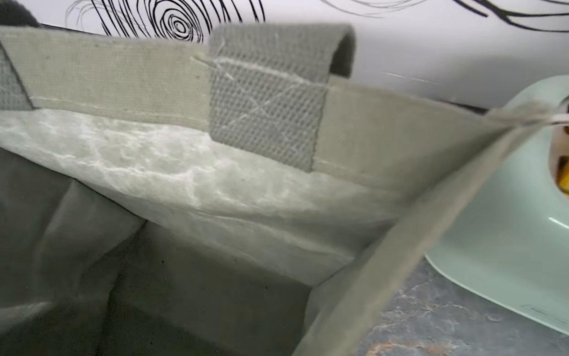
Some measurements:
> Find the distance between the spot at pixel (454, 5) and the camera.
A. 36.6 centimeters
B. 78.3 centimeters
A. 36.6 centimeters
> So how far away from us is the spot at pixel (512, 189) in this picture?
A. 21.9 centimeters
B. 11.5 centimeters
A. 21.9 centimeters
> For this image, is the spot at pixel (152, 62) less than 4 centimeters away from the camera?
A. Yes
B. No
B. No
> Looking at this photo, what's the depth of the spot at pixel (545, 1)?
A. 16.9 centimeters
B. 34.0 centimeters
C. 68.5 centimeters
B. 34.0 centimeters
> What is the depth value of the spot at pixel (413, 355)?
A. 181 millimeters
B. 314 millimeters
B. 314 millimeters
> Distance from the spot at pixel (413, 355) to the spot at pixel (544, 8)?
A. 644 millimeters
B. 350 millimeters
B. 350 millimeters
